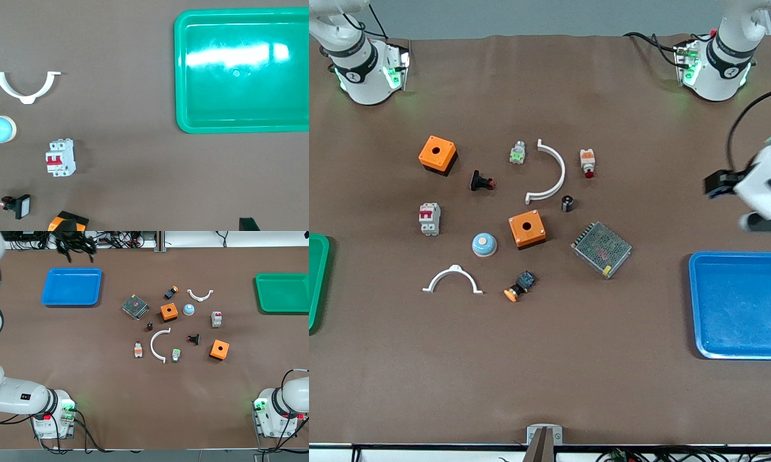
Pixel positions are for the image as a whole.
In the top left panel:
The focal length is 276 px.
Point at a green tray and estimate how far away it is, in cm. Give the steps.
Location: (253, 126)
Edge pixels: (252, 8), (254, 132)
Apparent size = √((254 - 252)² + (132 - 8)²) = 124 px
Actual size ≈ 26.4 cm
Depth = focal length × actual size / apparent size = 276 × 26.4 / 124 = 58.8 cm
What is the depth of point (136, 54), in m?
0.61
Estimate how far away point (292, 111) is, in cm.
62.6
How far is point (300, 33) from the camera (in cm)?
60.2
